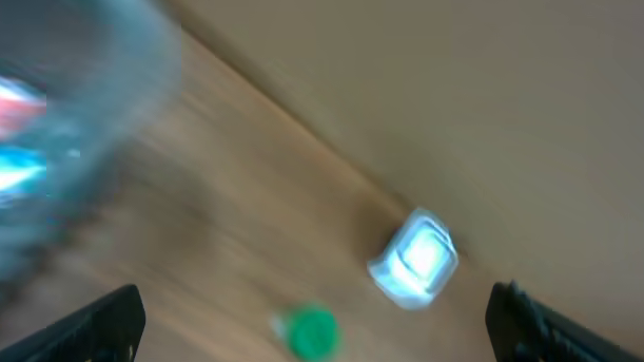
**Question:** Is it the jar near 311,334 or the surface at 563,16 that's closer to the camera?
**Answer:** The surface at 563,16 is closer to the camera.

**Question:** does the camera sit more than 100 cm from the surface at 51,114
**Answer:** No.

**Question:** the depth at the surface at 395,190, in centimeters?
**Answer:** That's 66.7 cm.

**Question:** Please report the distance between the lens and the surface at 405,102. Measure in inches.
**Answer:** Roughly 20.0 in from the viewpoint.

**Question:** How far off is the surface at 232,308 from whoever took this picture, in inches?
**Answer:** About 18.9 in from the camera.

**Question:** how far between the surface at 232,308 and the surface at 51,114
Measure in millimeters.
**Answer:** Estimated: 353 mm.

